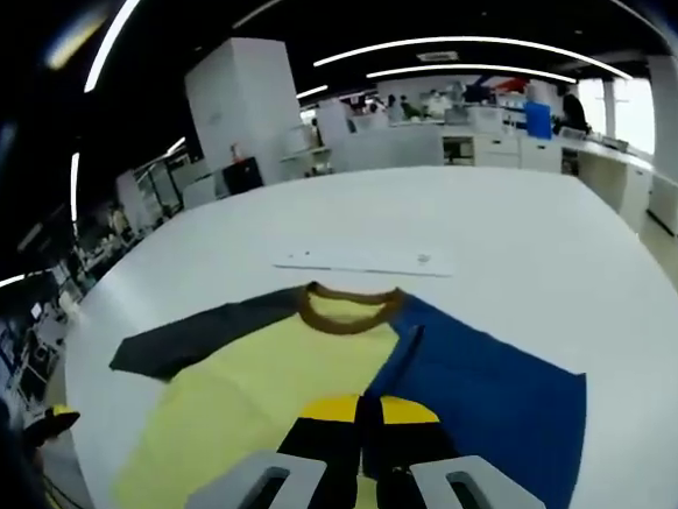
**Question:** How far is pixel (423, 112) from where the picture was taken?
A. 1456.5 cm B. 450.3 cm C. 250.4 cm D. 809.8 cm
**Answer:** B

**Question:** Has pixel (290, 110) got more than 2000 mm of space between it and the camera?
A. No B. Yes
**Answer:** B

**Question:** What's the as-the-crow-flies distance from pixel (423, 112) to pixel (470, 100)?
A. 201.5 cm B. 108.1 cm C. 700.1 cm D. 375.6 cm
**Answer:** B

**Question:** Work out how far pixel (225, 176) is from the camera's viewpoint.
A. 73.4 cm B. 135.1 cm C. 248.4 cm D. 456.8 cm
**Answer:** C

